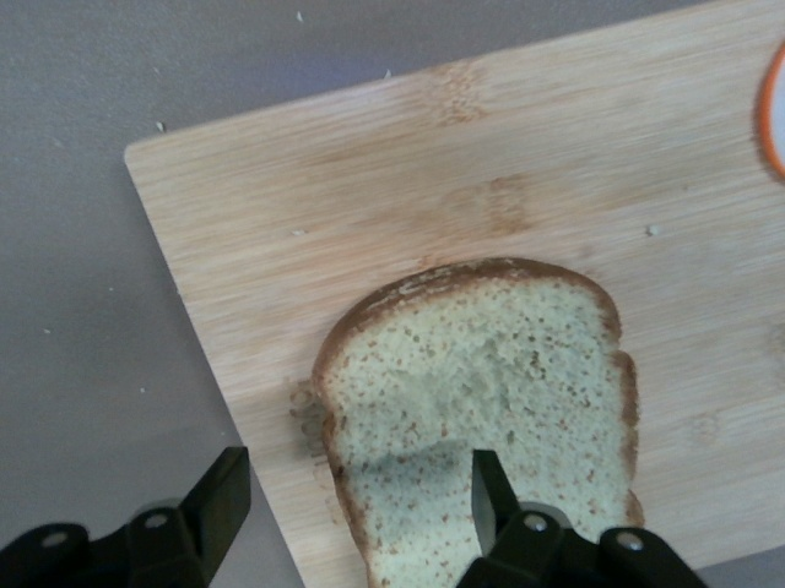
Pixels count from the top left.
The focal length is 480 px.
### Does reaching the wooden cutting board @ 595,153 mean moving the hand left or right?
Right.

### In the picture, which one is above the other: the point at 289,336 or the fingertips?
The point at 289,336.

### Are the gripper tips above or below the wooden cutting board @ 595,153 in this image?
Below.

